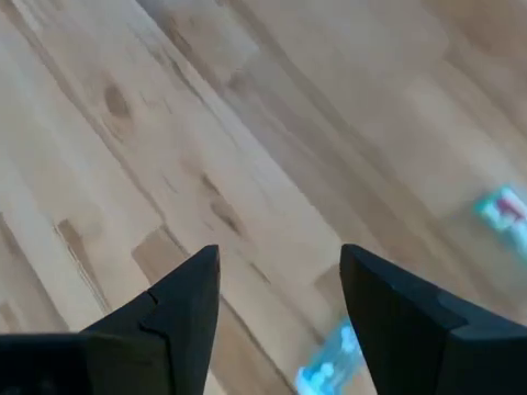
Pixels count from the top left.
What is the lateral distance, with direction, from the gripper tips to the bottle located at <334, 367>? [m] Positive means right.
=> 0.041
How far must the jaws travel forward to reach the level of the bottle located at <334, 367>? [m]
=> 0.076
How far up or down in the gripper frame must the TCP shift to be aligned with the bottle located at <334, 367>? [m] Use signs: + is up.
=> -0.123
